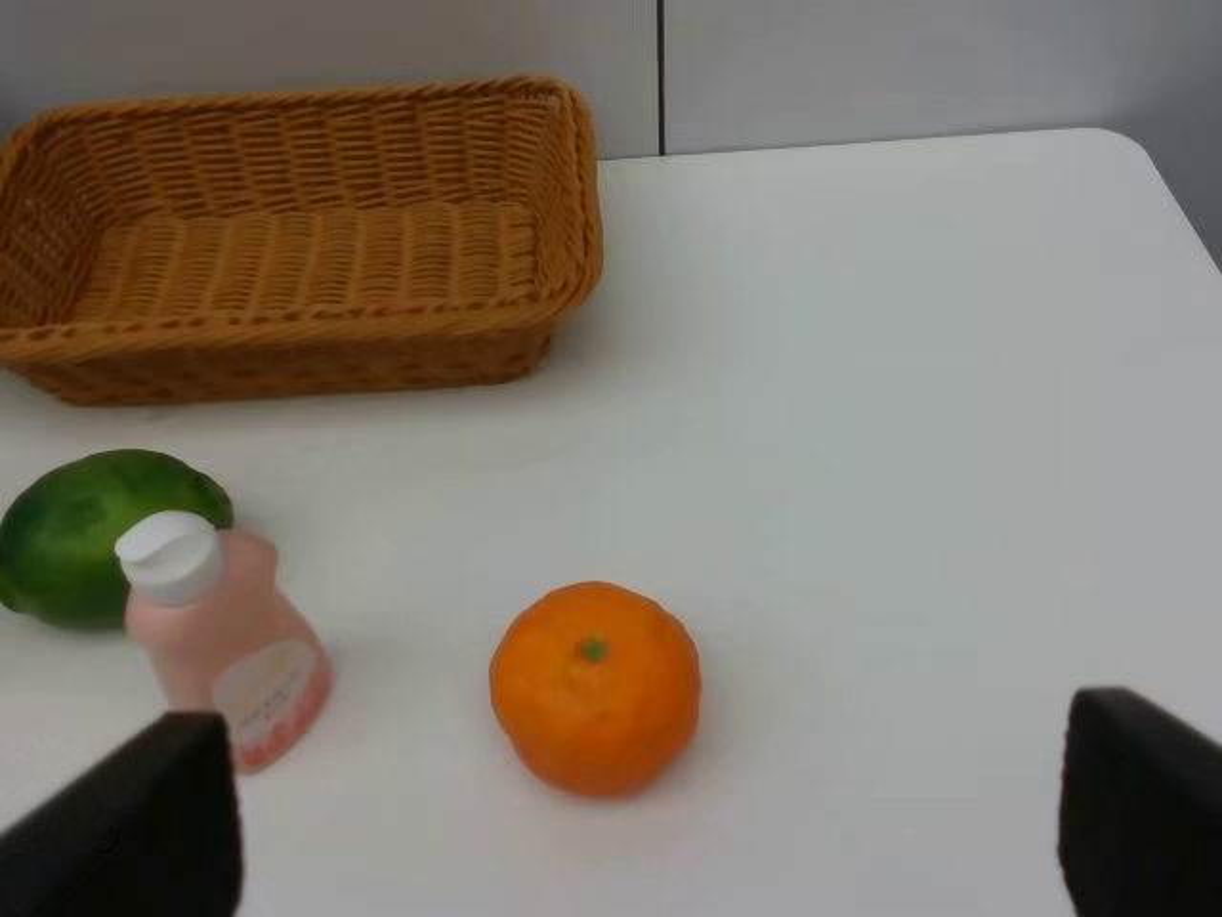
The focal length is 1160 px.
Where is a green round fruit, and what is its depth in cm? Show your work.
Position in the image: (62, 577)
Endpoints: (15, 610), (179, 461)
Apparent size = √((179 − 15)² + (610 − 461)²) = 222 px
Physical size ≈ 8.0 cm
Depth = focal length × physical size / apparent size = 1160 × 8.0 / 222 = 41.8 cm
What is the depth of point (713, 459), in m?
0.505
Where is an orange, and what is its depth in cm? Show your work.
Position in the image: (596, 669)
Endpoints: (522, 613), (669, 760)
Apparent size = √((669 − 522)² + (760 − 613)²) = 208 px
Physical size ≈ 7.0 cm
Depth = focal length × physical size / apparent size = 1160 × 7.0 / 208 = 39.0 cm
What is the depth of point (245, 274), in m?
0.592
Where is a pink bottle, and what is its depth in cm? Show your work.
Position in the image: (231, 644)
Endpoints: (157, 671), (282, 597)
Apparent size = √((282 − 157)² + (671 − 597)²) = 145 px
Physical size ≈ 4.5 cm
Depth = focal length × physical size / apparent size = 1160 × 4.5 / 145 = 36.0 cm
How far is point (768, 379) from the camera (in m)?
0.537
